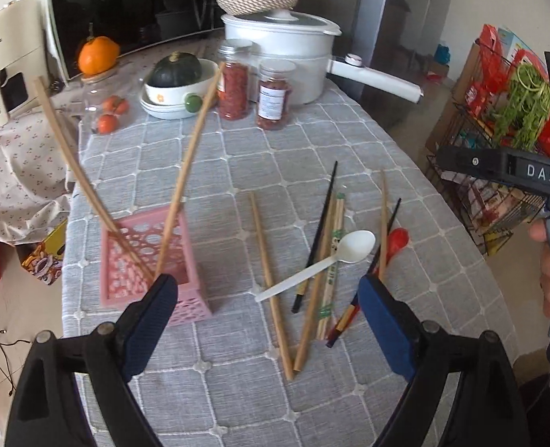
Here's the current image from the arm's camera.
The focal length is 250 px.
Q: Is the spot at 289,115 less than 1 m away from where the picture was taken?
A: Yes
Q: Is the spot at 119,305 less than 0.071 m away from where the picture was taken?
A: No
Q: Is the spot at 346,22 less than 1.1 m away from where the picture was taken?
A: Yes
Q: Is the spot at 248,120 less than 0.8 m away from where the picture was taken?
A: Yes
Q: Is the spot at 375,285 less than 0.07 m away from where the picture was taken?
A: No
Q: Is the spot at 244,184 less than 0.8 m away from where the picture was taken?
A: Yes
